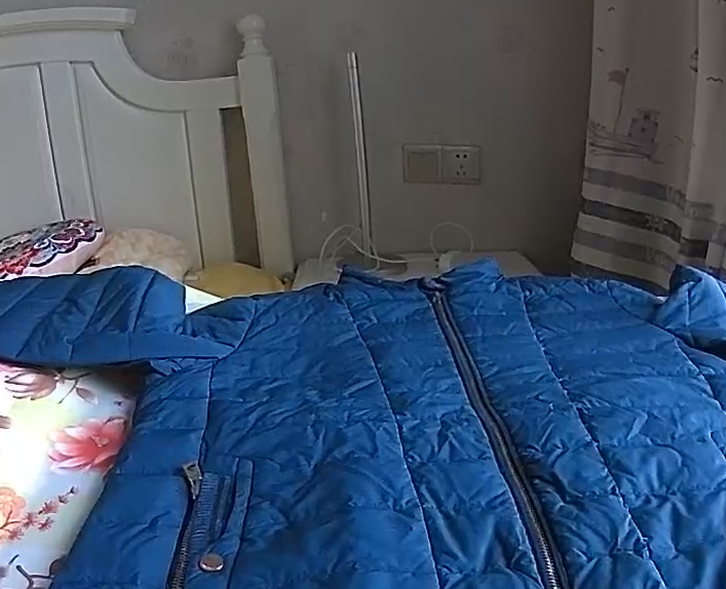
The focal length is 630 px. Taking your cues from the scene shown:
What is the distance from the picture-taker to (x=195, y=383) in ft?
1.59

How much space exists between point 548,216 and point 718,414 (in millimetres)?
1042

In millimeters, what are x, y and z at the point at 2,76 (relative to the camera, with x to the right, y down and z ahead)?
(-773, -540, 1215)

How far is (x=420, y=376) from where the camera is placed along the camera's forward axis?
1.616ft

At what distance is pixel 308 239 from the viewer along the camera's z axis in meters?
1.41

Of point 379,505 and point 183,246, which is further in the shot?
point 183,246

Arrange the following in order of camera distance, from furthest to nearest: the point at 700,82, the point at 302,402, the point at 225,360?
the point at 700,82
the point at 225,360
the point at 302,402

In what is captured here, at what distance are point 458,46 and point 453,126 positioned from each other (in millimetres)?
180

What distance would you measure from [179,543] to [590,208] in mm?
1041

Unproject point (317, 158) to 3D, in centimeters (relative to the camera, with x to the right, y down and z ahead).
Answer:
(-9.0, -29.6, 135.5)

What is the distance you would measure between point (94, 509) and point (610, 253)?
1.02 m

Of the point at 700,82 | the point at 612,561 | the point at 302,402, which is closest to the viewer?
the point at 612,561

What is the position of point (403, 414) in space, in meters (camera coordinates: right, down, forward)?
(0.028, 0.081, 0.431)

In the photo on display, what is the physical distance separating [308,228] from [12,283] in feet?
2.76

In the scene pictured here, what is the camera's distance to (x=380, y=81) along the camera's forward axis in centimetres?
131.1

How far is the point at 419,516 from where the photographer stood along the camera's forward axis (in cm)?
32.0

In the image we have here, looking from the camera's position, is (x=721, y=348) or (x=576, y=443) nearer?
(x=576, y=443)

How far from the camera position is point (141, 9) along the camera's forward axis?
4.033ft

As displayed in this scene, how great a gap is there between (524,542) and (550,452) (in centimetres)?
9.0

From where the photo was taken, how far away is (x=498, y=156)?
4.495 ft

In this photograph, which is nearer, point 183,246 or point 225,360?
point 225,360

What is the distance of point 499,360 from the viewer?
51.8 cm

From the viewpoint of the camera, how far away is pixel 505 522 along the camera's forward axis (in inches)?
12.40
